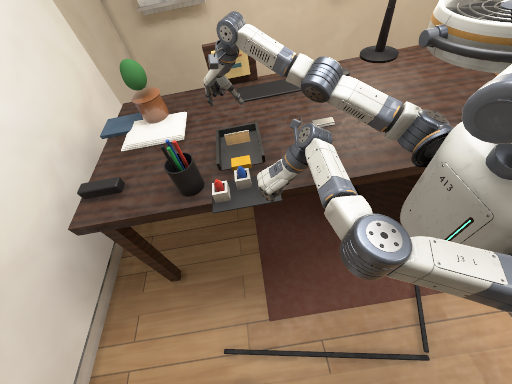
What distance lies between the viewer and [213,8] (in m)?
2.095

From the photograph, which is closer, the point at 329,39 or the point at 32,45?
the point at 32,45

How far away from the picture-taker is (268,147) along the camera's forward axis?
948mm

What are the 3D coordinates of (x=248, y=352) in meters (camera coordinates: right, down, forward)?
(-0.037, 0.801, 1.145)

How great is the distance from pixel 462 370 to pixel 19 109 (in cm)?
227.3

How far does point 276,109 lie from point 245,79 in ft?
1.127

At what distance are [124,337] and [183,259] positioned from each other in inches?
19.89

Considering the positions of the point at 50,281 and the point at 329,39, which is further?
the point at 329,39

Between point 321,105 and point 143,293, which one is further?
point 143,293

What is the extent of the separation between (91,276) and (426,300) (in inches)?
70.04

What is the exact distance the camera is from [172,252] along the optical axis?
1.563m

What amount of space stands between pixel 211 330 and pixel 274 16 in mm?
2648

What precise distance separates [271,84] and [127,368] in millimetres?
1671

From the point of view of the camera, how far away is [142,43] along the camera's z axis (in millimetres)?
2237

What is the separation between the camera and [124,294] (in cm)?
143.0

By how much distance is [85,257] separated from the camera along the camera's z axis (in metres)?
1.220

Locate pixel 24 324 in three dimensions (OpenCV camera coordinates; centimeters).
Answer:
(-88.8, 50.8, 88.0)

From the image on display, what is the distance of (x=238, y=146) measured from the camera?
0.965 meters

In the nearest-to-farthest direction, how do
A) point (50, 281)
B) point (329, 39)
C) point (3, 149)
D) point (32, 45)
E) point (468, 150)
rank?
point (468, 150)
point (3, 149)
point (50, 281)
point (32, 45)
point (329, 39)

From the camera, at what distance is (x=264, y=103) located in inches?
45.31

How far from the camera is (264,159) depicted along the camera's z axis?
0.876 m

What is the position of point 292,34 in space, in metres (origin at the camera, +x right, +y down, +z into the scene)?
(0.372, -1.604, 2.335)

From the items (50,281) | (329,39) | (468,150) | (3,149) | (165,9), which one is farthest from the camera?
(329,39)
